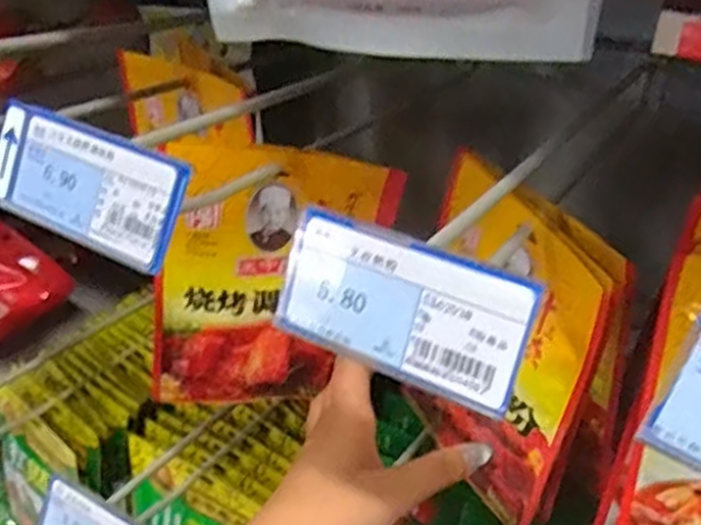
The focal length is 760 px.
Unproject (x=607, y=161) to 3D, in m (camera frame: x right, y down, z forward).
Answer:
(0.174, -0.069, 0.516)

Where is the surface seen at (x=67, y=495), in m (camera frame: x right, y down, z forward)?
(-0.174, 0.143, 0.470)

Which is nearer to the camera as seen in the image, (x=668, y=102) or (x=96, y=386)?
(x=668, y=102)

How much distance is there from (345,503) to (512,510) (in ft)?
0.312

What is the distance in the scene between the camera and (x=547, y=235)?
1.065 ft

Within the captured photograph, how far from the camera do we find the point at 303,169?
15.27 inches

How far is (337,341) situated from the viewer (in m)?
0.238

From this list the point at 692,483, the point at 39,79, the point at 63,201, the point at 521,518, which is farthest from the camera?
the point at 39,79

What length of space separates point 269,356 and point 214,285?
0.059 metres

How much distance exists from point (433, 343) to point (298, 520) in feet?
0.521

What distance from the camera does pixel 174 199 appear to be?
0.268m

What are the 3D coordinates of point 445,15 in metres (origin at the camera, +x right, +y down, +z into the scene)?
(0.033, -0.087, 0.267)

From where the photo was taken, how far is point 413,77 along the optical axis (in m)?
0.543

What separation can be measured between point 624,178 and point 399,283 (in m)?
0.341

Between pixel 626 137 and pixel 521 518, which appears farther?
pixel 626 137

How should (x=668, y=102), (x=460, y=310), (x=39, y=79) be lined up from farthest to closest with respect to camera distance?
(x=39, y=79)
(x=668, y=102)
(x=460, y=310)

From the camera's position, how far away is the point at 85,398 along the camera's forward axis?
60.7 centimetres

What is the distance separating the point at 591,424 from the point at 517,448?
1.62 inches

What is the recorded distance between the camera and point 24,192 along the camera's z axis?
301 millimetres

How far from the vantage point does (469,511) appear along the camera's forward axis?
0.528 meters

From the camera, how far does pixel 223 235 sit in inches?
15.61

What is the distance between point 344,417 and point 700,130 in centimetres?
29.7

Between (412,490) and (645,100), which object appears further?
(645,100)
